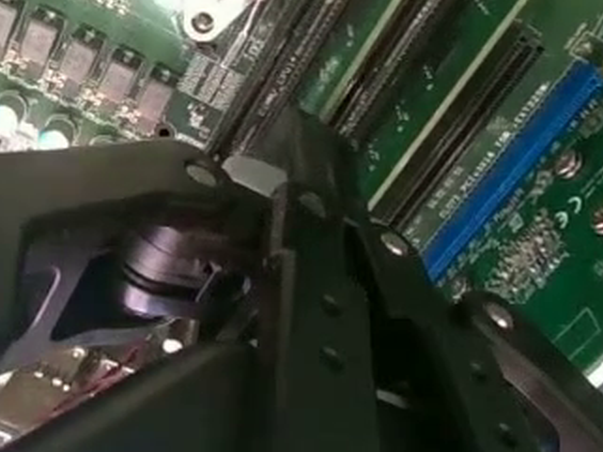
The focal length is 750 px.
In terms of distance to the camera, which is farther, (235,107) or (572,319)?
(235,107)

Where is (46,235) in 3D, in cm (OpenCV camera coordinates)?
(-3.1, 0.1, 9.0)

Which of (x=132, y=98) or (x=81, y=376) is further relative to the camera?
(x=81, y=376)

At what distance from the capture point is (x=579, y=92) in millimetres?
177

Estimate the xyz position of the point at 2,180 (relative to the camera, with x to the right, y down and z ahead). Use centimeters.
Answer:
(-3.8, -0.6, 9.2)

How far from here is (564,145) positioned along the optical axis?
0.583ft

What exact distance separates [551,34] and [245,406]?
0.13 metres

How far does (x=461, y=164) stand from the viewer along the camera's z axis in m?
0.20

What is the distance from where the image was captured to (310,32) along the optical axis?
17.6cm

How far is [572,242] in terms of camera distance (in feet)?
0.52

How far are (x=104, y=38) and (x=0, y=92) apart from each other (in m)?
0.03

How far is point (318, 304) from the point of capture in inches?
3.81

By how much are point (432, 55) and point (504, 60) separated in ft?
0.06

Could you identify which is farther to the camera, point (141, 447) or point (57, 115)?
point (57, 115)

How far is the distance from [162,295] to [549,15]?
0.12 meters

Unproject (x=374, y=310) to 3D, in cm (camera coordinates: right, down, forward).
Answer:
(1.1, 1.3, 11.5)

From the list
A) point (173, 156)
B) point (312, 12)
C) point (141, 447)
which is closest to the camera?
point (141, 447)

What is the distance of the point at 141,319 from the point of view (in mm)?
110

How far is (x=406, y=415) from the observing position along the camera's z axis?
0.10m

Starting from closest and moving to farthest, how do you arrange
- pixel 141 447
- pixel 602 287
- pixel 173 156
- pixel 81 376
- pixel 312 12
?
1. pixel 141 447
2. pixel 173 156
3. pixel 602 287
4. pixel 312 12
5. pixel 81 376

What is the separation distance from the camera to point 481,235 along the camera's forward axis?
0.19 metres
